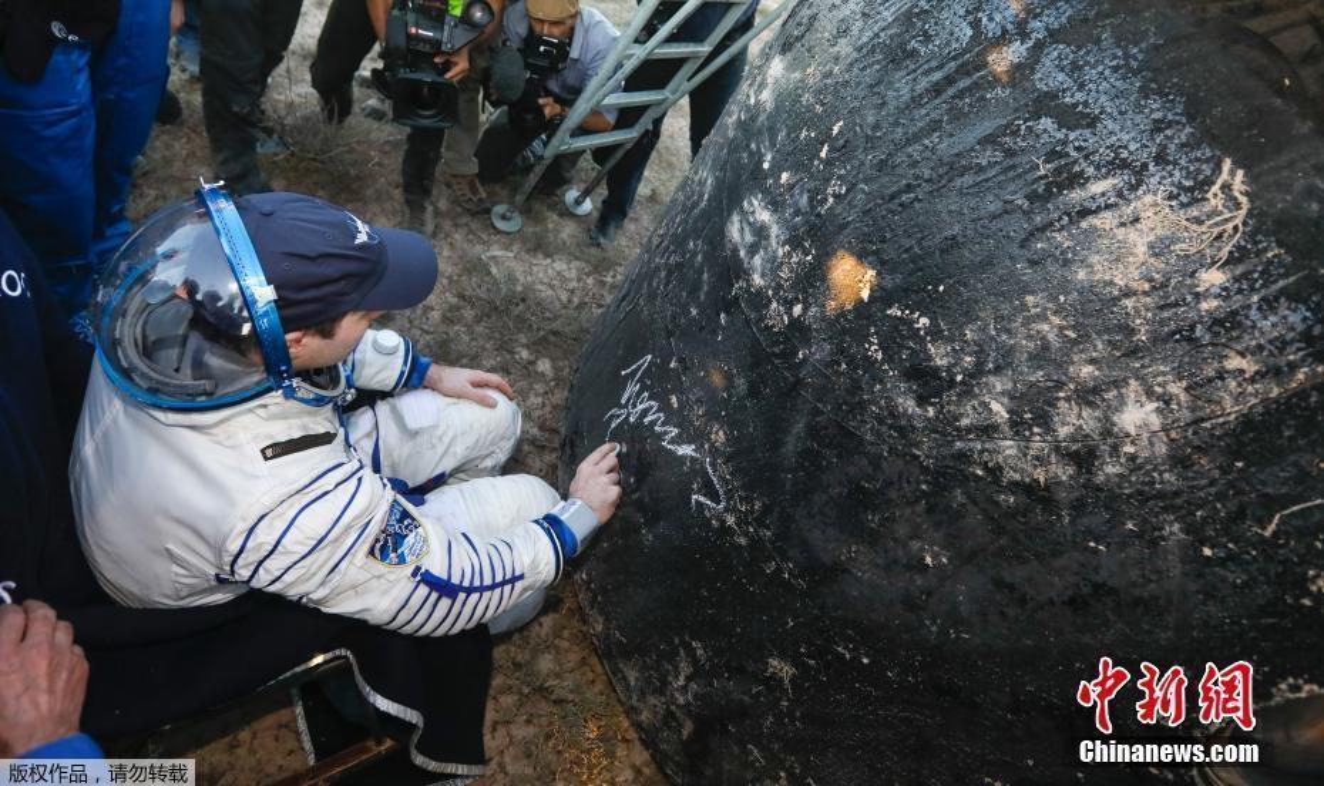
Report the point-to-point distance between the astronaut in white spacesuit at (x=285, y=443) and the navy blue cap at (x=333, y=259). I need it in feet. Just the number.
0.8
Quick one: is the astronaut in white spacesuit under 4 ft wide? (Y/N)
Y
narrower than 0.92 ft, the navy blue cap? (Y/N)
Y
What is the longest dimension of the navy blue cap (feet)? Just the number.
0.8
